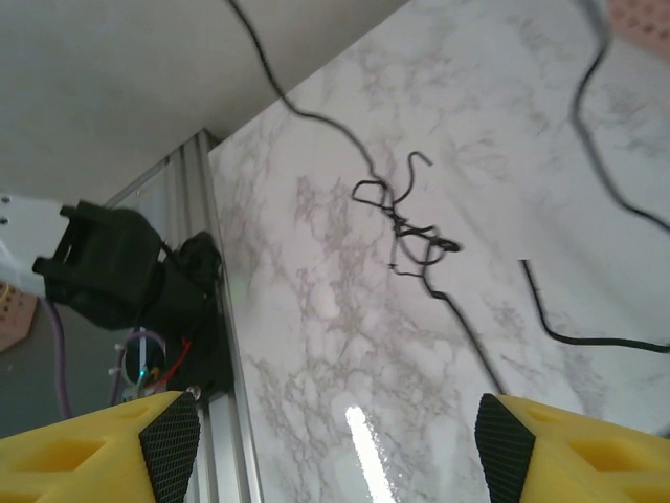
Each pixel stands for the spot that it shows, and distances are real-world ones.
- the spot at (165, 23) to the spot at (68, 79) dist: 14.1 cm.
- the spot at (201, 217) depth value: 50.7 cm.
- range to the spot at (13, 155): 55.4 cm.
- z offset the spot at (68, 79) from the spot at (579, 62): 17.3 cm.
